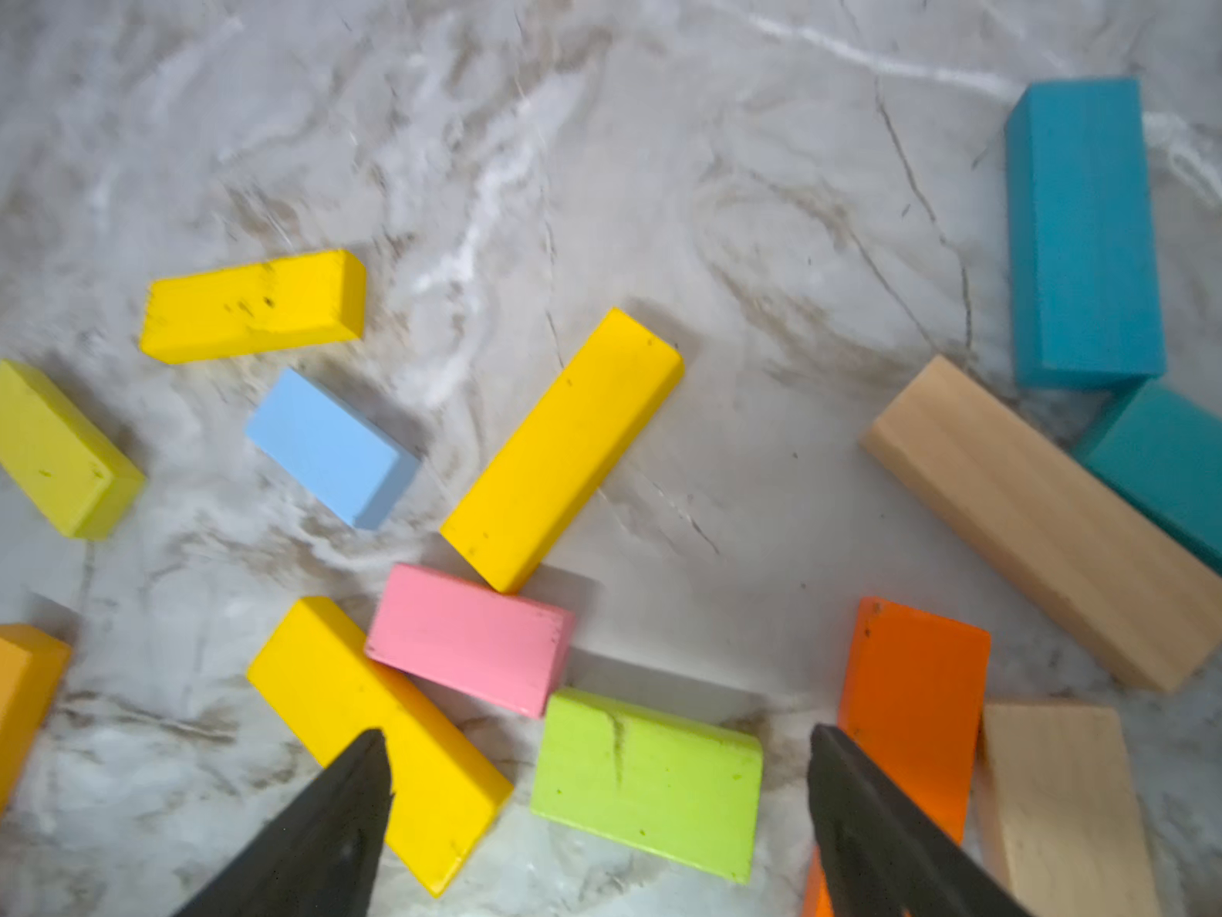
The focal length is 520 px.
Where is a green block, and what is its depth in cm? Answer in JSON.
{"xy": [650, 779], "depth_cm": 14.1}
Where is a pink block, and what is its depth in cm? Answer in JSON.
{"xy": [481, 641], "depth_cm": 15.6}
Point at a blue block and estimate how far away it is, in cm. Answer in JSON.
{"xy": [1088, 316], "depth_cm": 14.4}
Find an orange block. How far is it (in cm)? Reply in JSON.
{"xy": [918, 658], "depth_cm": 13.4}
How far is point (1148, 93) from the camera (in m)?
0.168
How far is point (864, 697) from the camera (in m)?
0.134
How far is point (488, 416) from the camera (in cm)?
18.8
